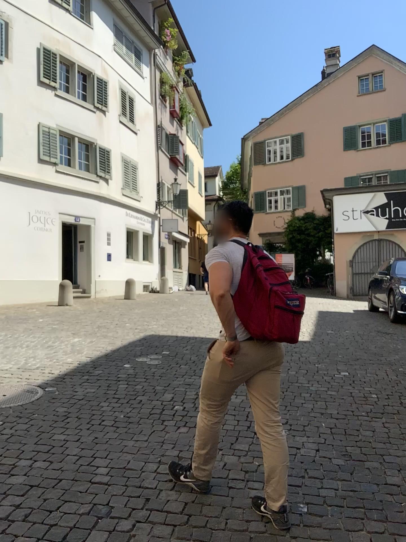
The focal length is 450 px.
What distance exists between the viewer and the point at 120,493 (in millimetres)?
2670

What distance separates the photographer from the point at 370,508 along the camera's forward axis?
2502 mm

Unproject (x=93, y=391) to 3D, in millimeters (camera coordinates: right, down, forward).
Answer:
(-1108, 1221, 4512)

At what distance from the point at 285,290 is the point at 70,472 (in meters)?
1.86

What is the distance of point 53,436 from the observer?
3.48 meters

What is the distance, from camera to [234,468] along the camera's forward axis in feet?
9.78

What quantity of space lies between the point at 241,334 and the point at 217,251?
453mm

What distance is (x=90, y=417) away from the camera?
3.85 m

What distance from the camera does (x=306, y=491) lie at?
2680 millimetres

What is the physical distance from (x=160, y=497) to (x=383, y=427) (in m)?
1.95

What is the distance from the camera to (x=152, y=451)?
322 cm

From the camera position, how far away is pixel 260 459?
314cm

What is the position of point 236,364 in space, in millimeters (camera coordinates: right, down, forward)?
(175, 502, 2393)

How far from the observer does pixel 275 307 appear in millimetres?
2285

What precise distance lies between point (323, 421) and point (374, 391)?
1015mm

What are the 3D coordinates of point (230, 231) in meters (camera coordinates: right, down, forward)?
(0.15, -0.21, 2.47)
